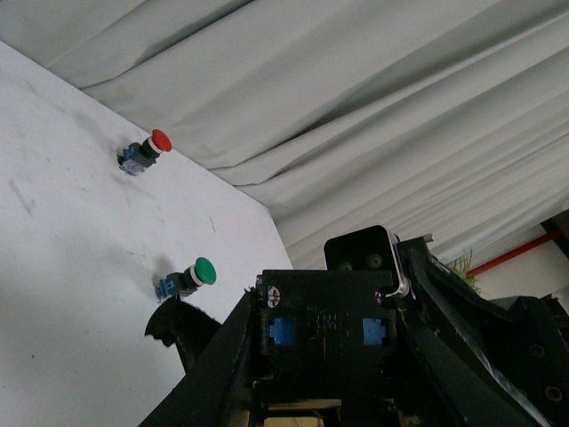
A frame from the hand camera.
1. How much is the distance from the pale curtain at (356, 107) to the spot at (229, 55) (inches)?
around 12.9 inches
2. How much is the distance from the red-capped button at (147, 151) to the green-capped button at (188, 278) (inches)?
around 8.0 inches
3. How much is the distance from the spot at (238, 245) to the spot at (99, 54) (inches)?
around 16.7 inches
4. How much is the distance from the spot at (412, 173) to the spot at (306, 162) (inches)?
around 14.0 inches
